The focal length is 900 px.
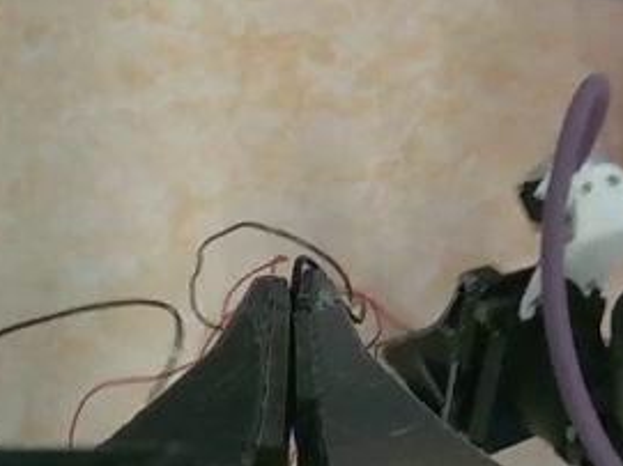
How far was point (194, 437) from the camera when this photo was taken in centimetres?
8.4

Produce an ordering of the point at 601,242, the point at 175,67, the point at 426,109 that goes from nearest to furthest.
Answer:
the point at 601,242 → the point at 175,67 → the point at 426,109

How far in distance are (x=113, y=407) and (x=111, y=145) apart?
0.17 m

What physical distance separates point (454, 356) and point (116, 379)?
8.30 inches

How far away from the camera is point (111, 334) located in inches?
21.88

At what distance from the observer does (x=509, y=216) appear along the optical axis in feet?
2.15

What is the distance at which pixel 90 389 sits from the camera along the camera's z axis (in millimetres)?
543

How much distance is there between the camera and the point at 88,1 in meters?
0.63

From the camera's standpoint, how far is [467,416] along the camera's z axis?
1.502 feet

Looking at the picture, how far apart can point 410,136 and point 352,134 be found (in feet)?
0.14

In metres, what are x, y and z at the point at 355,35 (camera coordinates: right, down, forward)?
(0.033, -0.150, 0.676)

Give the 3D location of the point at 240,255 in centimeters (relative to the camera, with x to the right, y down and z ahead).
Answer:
(-4.7, 1.5, 59.4)

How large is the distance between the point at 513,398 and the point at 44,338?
281 millimetres

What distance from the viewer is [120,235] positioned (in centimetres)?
57.8

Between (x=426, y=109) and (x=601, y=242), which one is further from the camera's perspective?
(x=426, y=109)

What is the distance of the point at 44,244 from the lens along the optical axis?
0.56 metres

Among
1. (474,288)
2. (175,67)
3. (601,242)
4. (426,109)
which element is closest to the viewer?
(601,242)

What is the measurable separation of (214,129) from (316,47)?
0.349 ft

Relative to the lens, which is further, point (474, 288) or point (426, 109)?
point (426, 109)

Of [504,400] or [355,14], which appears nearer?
[504,400]

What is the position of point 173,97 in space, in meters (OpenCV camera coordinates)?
(-0.096, -0.095, 0.620)

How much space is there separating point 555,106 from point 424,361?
296 mm

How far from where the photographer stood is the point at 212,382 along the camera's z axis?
99 mm
